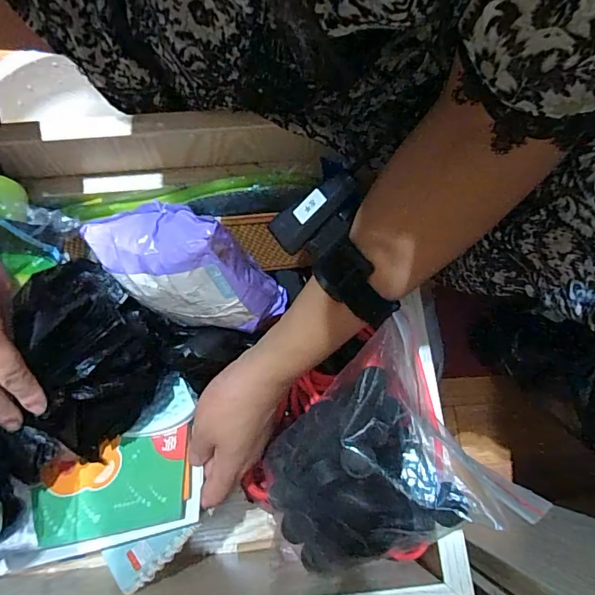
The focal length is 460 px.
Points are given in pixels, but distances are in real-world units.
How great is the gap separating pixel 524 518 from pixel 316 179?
0.922ft

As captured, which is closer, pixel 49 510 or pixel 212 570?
pixel 49 510

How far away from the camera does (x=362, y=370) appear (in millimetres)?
309

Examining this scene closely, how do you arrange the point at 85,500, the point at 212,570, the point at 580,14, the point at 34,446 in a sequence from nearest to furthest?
the point at 580,14 → the point at 34,446 → the point at 85,500 → the point at 212,570

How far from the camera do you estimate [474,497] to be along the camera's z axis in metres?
0.276

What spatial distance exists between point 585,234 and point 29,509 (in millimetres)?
474

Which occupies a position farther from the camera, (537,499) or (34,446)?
(34,446)

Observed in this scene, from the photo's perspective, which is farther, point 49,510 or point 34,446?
point 49,510

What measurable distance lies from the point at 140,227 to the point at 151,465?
0.670 ft

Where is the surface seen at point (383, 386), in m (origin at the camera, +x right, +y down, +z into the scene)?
(0.056, 0.058, 0.300)

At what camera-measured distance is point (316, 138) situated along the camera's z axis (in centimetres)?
34.9

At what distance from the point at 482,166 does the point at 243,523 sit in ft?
1.304

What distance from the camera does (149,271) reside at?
0.349 meters

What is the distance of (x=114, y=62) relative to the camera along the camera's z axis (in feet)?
1.160

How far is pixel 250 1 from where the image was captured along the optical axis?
0.691 ft

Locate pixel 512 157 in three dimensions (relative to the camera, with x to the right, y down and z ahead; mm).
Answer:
(109, -71, 231)

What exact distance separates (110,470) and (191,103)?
1.037ft

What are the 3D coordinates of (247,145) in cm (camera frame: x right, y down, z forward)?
(-4.1, -12.3, 37.1)

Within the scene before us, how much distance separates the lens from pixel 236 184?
37.8 centimetres

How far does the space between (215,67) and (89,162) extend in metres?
0.144

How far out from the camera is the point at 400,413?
29.7 centimetres

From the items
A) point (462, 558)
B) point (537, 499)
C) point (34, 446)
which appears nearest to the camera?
point (537, 499)

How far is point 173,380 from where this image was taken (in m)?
0.429
